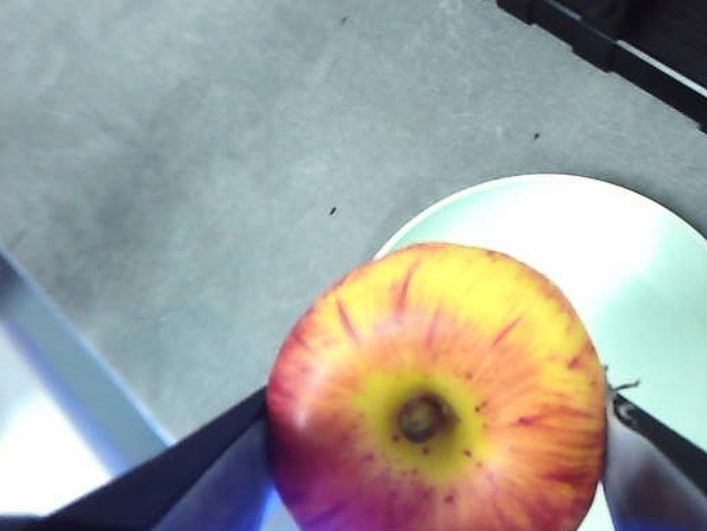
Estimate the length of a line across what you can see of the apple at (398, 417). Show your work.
True size ≈ 6.2 cm
Edges: (269, 422), (603, 411)
Size in the image = √((603 - 269)² + (422 - 411)²) = 334 px
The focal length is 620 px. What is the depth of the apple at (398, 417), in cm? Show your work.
Distance = focal length × true size / size in the image = 620 × 6.2 / 334 = 11.5 cm
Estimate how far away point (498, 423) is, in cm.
11.2
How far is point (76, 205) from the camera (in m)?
0.394
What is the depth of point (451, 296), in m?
0.115
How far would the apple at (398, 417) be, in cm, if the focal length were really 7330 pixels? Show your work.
Distance = focal length × true size / size in the image = 7330 × 6.2 / 334 = 136.1 cm
